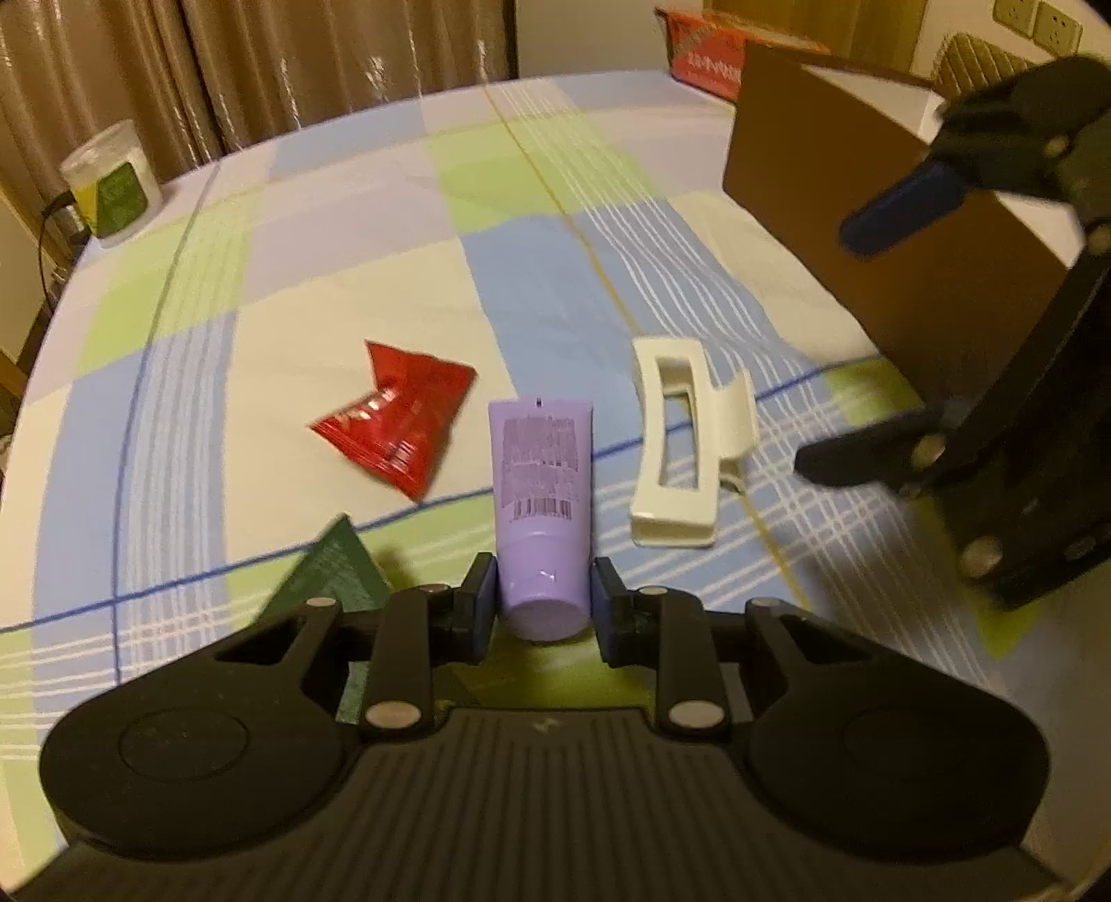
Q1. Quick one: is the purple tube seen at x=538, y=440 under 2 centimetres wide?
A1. No

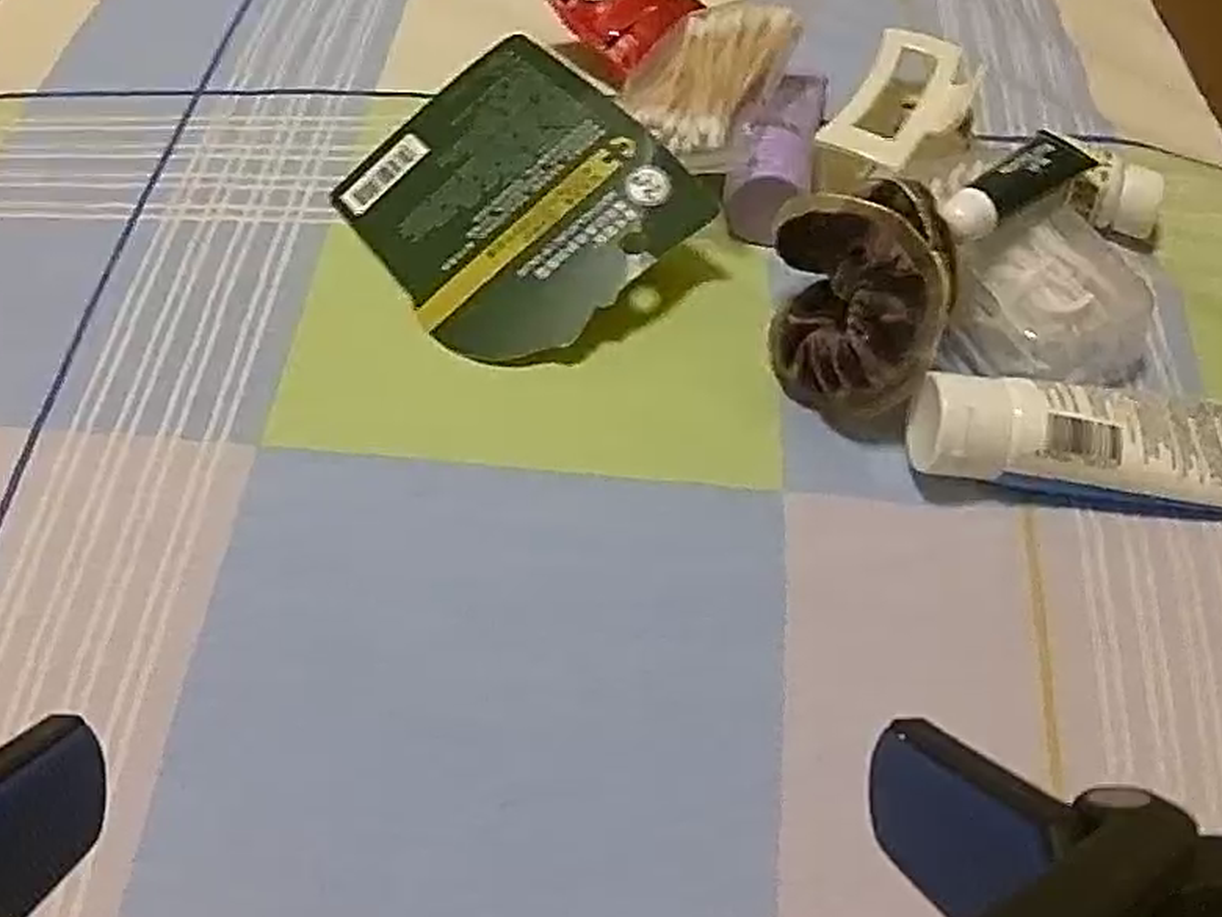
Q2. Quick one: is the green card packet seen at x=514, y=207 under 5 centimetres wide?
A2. No

